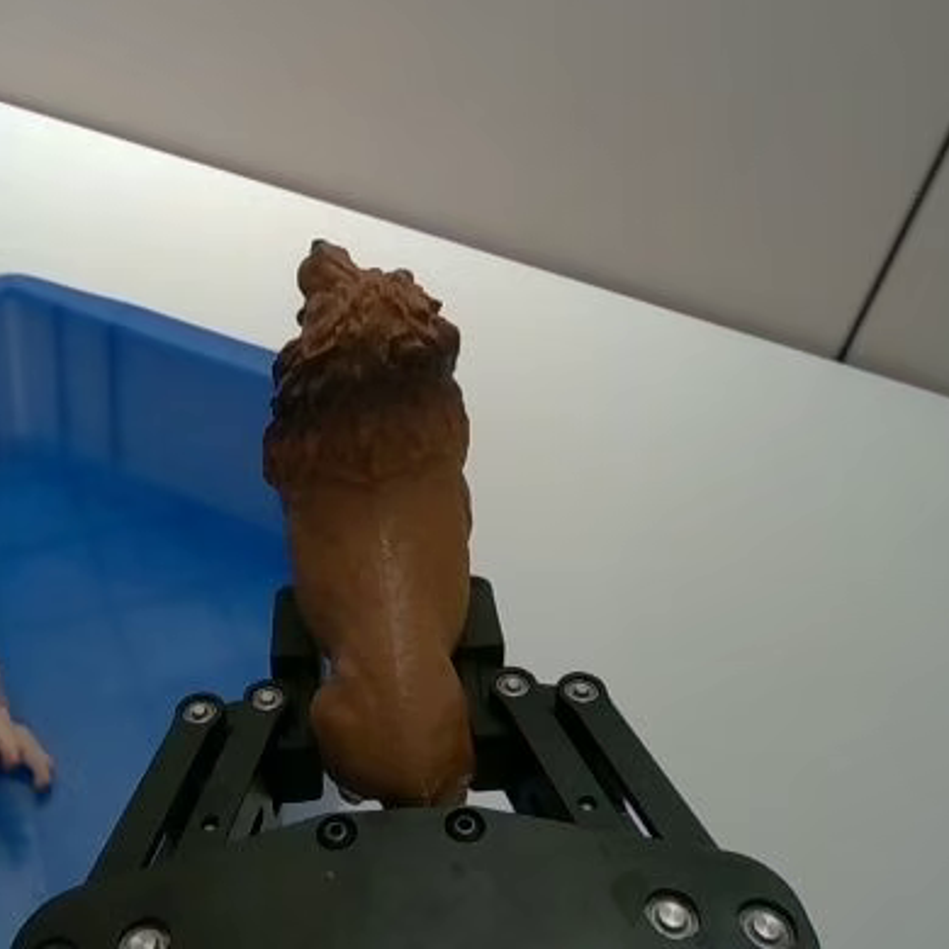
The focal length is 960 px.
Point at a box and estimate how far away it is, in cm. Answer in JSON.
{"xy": [57, 305], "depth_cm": 33.8}
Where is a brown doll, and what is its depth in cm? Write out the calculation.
Location: (375, 487)
Edge pixels: (287, 526), (470, 521)
Apparent size = sqrt((470 - 287)^2 + (526 - 521)^2) = 183 px
Actual size ≈ 3.0 cm
Depth = focal length * actual size / apparent size = 960 * 3.0 / 183 = 15.7 cm
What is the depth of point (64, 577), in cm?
32.2
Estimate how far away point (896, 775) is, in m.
0.304
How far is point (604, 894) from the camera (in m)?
0.100
